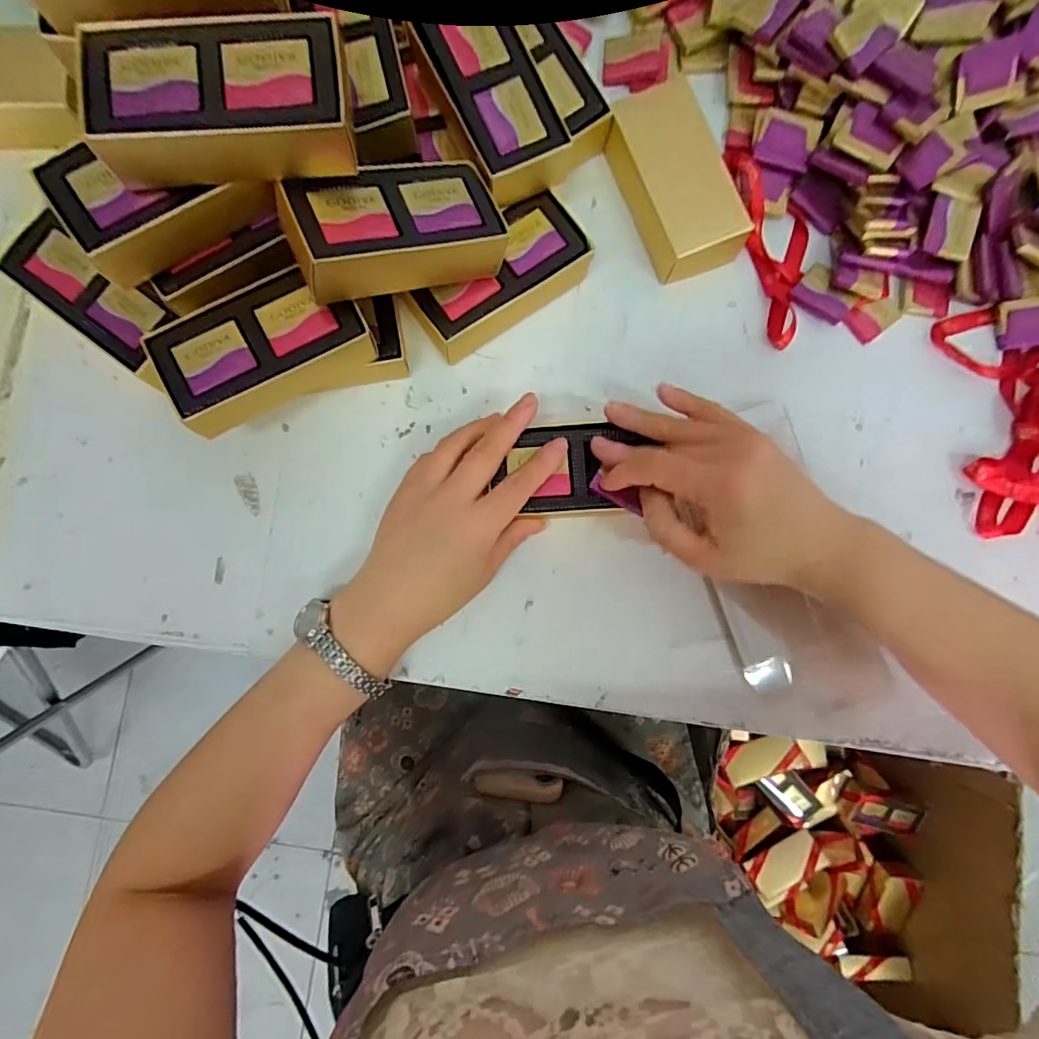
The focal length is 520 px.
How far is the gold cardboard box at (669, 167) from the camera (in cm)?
34.6
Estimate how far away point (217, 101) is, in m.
0.231
